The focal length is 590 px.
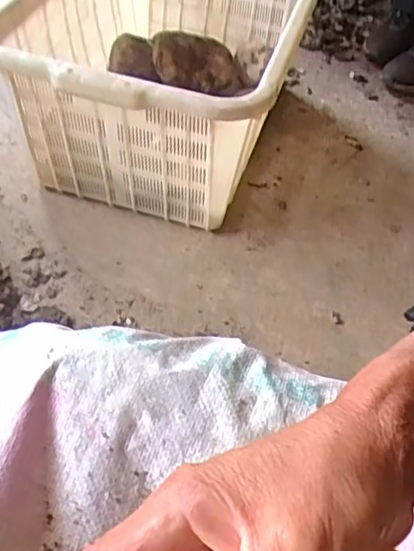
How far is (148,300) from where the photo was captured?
35.34 inches

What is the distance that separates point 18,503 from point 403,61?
1.230m

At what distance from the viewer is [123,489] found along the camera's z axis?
1.032ft

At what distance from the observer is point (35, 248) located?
0.950m

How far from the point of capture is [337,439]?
0.200m

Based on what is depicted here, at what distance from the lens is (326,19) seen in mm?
1508

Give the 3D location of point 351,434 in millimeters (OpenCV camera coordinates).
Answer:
(50, 55, 202)

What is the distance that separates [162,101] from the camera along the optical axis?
30.55 inches

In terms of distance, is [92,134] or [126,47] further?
[126,47]

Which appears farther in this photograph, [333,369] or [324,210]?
[324,210]

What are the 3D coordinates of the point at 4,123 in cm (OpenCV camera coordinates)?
(-40.1, -30.1, 116.1)

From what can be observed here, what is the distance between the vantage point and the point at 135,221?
101.0 centimetres

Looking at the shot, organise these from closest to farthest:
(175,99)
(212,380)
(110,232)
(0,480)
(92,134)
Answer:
1. (0,480)
2. (212,380)
3. (175,99)
4. (92,134)
5. (110,232)

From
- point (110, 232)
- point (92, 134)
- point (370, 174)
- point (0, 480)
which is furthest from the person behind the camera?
point (370, 174)

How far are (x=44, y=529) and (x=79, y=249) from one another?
2.250 feet

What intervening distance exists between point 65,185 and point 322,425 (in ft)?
2.873

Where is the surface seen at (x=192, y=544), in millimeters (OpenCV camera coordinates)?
(-5, 88, 193)

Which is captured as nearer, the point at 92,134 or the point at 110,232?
the point at 92,134

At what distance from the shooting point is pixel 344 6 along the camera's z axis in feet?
5.015

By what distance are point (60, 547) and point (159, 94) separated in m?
0.599

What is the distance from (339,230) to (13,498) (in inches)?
31.74

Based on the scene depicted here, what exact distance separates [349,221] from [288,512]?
2.931 ft

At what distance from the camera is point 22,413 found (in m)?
0.321
